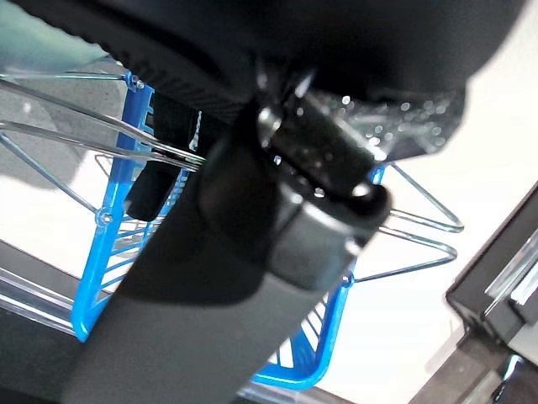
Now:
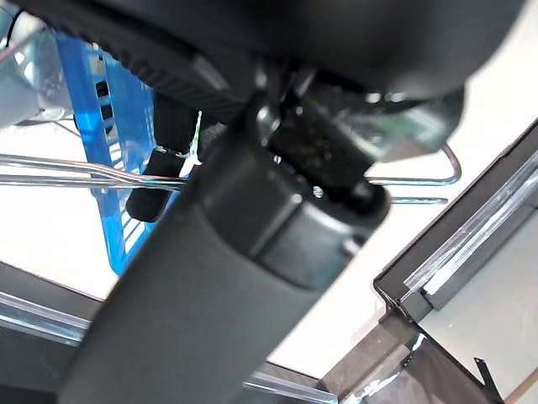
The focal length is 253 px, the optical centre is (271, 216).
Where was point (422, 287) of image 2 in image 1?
[509, 296]
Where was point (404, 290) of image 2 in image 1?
[487, 301]
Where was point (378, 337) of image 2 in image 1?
[459, 364]
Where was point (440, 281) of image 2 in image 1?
[530, 288]
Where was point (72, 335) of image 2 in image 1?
hidden
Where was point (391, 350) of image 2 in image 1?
[478, 380]
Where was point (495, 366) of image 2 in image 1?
out of view
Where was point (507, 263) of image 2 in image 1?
out of view
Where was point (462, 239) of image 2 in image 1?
out of view
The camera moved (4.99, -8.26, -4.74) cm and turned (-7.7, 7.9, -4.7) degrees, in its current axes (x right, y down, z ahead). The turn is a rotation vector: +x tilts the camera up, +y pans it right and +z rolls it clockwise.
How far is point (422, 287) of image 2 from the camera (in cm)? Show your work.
In image 1: (509, 296)
Lens distortion: small
Without the rotation = (509, 296) rotated by (7.7, -7.9, 4.7) degrees = (439, 269)
Shift in y = 269 - 287 = -18 px
Pixels from centre = 269 - 216 = 53 px
Depth = (focal length * move down - pixels from centre * move ahead) / shift = (253 * (-8.26) - 53 * (-4.74)) / (-18) = (-2089.78 - (-251.22)) / (-18) = -1838.56 / (-18) = 102.1 cm
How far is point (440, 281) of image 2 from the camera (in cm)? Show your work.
In image 1: (530, 288)
Lens distortion: small
Without the rotation = (530, 288) rotated by (7.7, -7.9, 4.7) degrees = (457, 263)
Shift in y = 263 - 281 = -18 px
Pixels from centre = 263 - 216 = 47 px
Depth = (focal length * move down - pixels from centre * move ahead) / shift = (253 * (-8.26) - 47 * (-4.74)) / (-18) = (-2089.78 - (-222.78)) / (-18) = -1867 / (-18) = 103.7 cm
